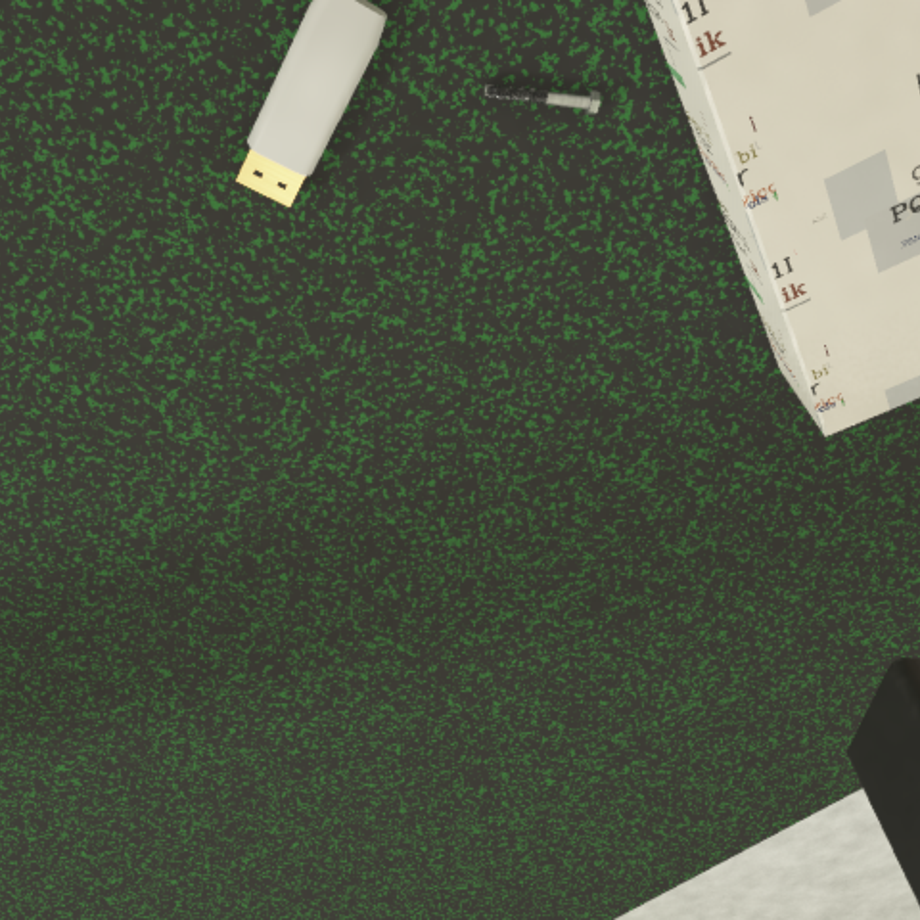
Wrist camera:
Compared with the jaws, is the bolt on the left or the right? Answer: Easy: right.
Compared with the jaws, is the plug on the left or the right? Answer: Easy: left.
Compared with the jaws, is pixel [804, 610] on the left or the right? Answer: Easy: right.
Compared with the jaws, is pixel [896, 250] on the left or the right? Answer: Easy: right.
